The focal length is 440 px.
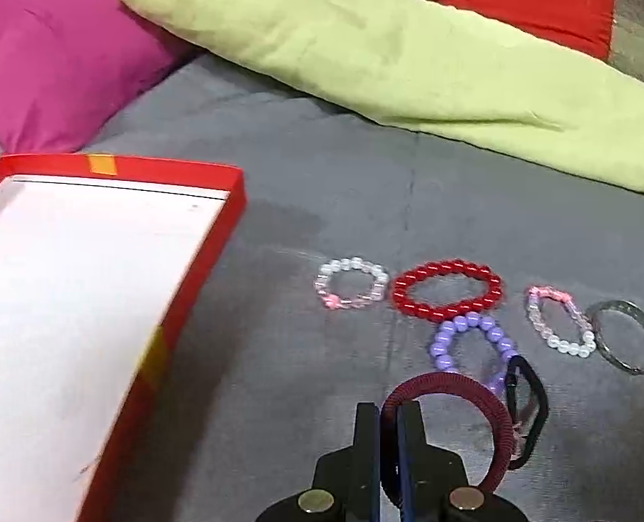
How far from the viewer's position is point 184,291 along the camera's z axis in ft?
0.737

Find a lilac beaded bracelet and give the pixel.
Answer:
(471,341)

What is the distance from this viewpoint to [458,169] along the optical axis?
0.385m

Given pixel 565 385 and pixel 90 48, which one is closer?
pixel 565 385

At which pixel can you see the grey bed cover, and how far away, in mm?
[631,211], 375 mm

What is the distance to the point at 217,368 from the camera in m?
0.221

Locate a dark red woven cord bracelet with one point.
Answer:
(456, 384)

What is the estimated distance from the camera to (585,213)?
1.172 feet

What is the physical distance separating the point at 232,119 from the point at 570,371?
0.368 m

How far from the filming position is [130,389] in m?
0.176

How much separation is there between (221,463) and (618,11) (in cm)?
109.2

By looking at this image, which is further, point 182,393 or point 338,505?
point 182,393

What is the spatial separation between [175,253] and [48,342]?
0.322ft

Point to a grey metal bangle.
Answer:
[627, 337]

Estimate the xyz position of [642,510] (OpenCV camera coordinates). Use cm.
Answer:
(16.9, 13.2, 15.8)

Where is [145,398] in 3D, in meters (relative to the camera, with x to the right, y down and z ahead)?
(-0.087, 0.064, 0.193)

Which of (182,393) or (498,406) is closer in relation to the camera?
(498,406)

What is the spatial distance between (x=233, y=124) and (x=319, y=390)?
0.951 ft

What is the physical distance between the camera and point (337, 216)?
32.3cm

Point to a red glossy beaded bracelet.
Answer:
(447,290)

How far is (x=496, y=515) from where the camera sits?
0.214ft

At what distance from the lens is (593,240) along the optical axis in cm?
32.6

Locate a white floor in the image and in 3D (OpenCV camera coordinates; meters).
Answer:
[60, 324], at (-0.158, 0.033, 0.227)
